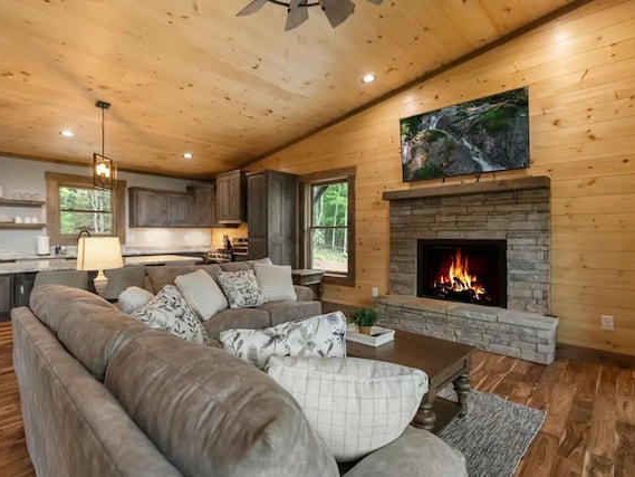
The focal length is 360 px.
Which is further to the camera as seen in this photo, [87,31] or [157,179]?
[157,179]

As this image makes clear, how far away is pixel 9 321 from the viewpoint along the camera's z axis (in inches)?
192

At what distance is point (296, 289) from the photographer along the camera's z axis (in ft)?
13.7

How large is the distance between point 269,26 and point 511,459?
3612 millimetres

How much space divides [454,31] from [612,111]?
163 cm

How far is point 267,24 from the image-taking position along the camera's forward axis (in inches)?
125

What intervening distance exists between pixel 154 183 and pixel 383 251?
15.1 feet

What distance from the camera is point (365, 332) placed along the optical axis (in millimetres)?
2538

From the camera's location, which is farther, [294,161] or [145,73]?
[294,161]

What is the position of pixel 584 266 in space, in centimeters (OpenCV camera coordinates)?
(253, 26, 353)

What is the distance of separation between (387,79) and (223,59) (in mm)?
1979

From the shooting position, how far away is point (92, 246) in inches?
104

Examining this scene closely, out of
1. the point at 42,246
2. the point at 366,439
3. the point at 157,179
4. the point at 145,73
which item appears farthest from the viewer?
the point at 157,179

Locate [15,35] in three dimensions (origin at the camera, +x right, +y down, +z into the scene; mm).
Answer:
(-2481, -1666, 2930)

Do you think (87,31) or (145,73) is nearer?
(87,31)

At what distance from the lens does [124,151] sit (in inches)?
222

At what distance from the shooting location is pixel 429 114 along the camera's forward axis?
4.41 m

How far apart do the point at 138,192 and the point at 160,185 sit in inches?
20.3

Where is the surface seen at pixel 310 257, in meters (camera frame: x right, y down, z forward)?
(-0.11, 0.31, 5.93)

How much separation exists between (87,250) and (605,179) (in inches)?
174

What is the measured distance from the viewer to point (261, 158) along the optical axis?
21.3 ft

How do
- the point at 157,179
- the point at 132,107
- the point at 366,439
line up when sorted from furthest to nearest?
the point at 157,179
the point at 132,107
the point at 366,439

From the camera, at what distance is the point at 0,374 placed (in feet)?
9.99
